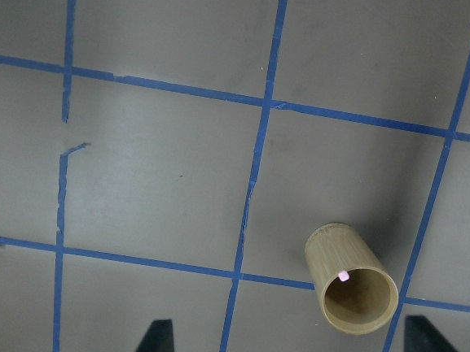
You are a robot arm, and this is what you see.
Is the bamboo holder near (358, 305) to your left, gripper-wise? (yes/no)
no
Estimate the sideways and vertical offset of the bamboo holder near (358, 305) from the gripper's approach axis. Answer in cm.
right by 10.5 and down by 11.0
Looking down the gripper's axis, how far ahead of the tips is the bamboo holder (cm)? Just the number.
27.6
